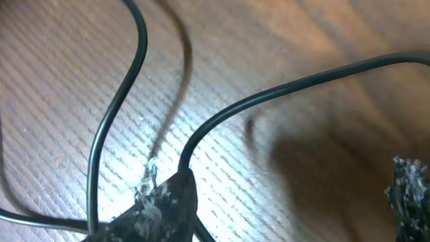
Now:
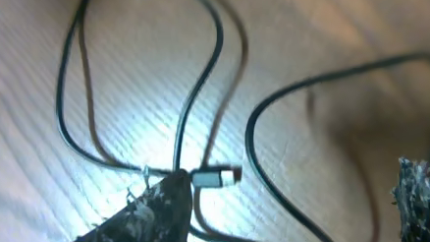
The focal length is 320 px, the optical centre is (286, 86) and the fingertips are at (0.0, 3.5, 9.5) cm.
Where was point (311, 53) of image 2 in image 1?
[269, 64]
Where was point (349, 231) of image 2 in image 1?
out of view
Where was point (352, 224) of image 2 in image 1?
out of view
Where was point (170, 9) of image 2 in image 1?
[95, 16]
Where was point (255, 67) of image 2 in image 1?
[200, 84]
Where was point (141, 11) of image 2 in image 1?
[61, 20]
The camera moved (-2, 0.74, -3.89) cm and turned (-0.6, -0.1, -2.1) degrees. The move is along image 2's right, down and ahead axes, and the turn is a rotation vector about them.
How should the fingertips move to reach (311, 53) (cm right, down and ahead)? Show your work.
Same point in image 1: (269, 64)
Lens distortion: small
With the camera's turn undone = (269, 64) rotated by (0.6, 0.1, 2.1) degrees = (270, 60)
Parallax in x = 270 - 311 = -41 px
Pixels from centre = 270 - 286 = -16 px
Depth = (focal length * move right - pixels from centre * move ahead) / parallax = (320 * (-2) - (-16) * (-3.89)) / (-41) = (-640 - 62.24) / (-41) = -702.24 / (-41) = 17.1 cm
Right of the camera = (x - centre x) * depth / focal length = (311 - 286) * 17.1 / 320 = 1.3 cm
Down from the camera = (y - centre y) * depth / focal length = (53 - 86) * 17.1 / 320 = -1.8 cm
From the fingertips = (right, down, depth) - fingertips = (1.3, -1.8, 17.1) - (0.0, 3.5, 9.5) = (1.3, -5.3, 7.6) cm
Would the fingertips close on that exact spot? no
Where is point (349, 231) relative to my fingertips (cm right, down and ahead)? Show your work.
Same point in image 1: out of view, so can't triangulate
Depth by eye ~ 16.3 cm
Right of the camera = (x - centre x) * depth / focal length = (349 - 286) * 16.3 / 320 = 3.2 cm
Down from the camera = (y - centre y) * depth / focal length = (231 - 86) * 16.3 / 320 = 7.4 cm
From the fingertips = (right, down, depth) - fingertips = (3.2, 7.4, 16.3) - (0.0, 3.5, 9.5) = (3.2, 3.9, 6.8) cm
Would the fingertips close on that exact spot? no
